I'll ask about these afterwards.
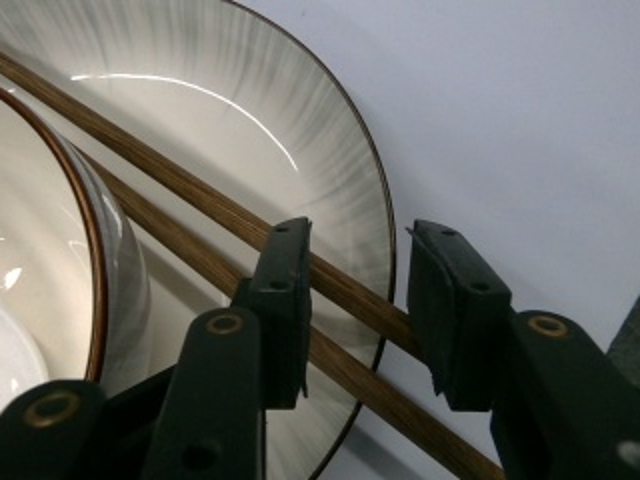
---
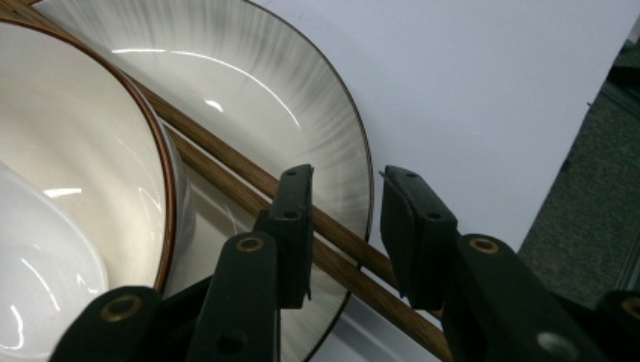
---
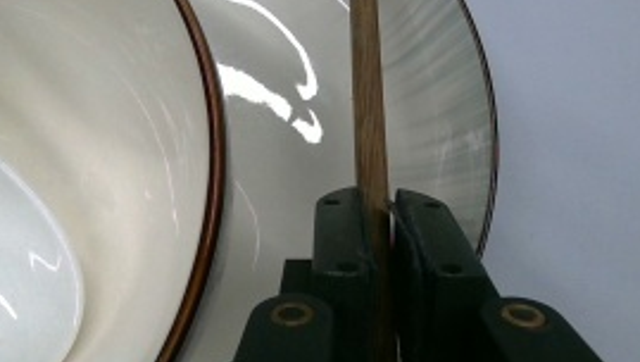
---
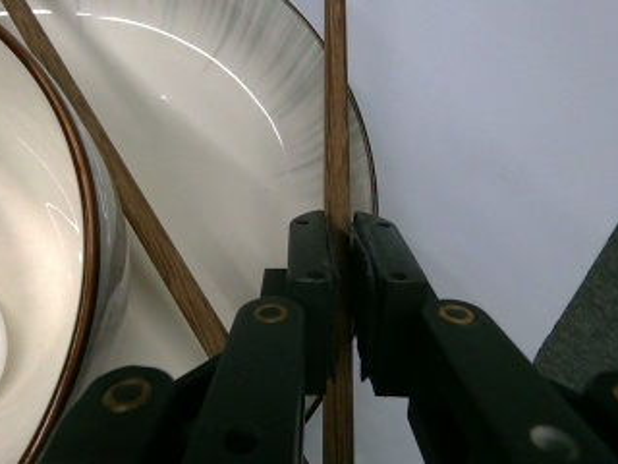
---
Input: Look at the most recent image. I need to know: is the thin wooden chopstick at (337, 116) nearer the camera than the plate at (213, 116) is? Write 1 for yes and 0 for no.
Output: 1
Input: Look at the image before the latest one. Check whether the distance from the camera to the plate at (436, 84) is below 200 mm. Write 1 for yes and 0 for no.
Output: 1
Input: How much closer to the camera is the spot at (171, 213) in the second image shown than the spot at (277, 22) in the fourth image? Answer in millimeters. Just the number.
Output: 54
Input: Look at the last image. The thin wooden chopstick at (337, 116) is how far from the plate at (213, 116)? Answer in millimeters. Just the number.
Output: 51
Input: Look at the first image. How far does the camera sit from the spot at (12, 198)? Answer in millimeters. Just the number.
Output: 125
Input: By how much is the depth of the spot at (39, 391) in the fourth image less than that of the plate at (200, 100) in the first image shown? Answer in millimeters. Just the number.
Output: 43
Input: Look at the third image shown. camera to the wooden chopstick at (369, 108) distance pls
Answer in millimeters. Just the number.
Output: 103
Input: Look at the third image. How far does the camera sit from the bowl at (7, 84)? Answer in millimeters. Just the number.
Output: 123
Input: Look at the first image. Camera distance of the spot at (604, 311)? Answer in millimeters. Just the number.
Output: 143
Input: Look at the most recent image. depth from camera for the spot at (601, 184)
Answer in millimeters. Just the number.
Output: 162
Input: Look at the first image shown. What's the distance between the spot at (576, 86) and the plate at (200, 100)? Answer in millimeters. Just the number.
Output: 138
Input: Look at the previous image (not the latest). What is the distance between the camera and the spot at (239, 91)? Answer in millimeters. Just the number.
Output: 141
